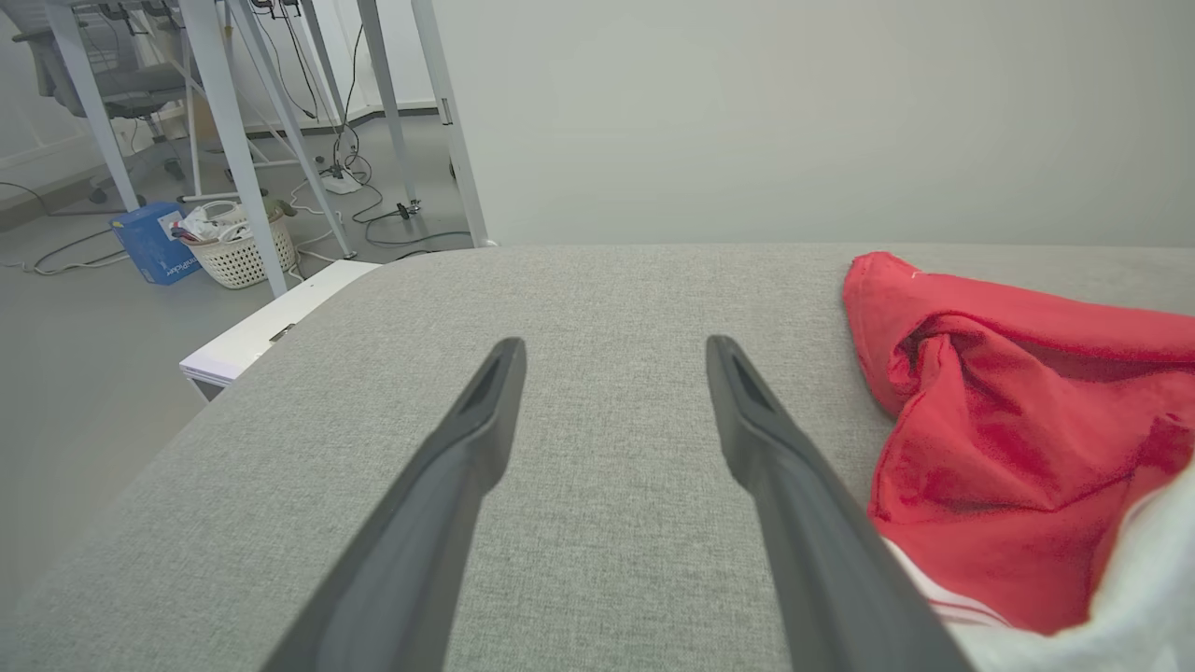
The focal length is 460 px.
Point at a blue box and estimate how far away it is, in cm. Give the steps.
Location: (163, 258)
Edges: (141, 207), (173, 282)
Span in pixels = √((173 - 141)² + (282 - 207)²) = 82 px
Real span ≈ 21.8 cm
Depth = focal length × real span / span in pixels = 460 × 21.8 / 82 = 122.3 cm
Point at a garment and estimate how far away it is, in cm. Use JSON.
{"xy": [1031, 384], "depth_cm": 19.0}
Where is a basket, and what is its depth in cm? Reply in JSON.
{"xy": [230, 259], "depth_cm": 116.1}
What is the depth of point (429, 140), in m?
2.36
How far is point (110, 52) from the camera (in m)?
1.78
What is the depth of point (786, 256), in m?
0.38
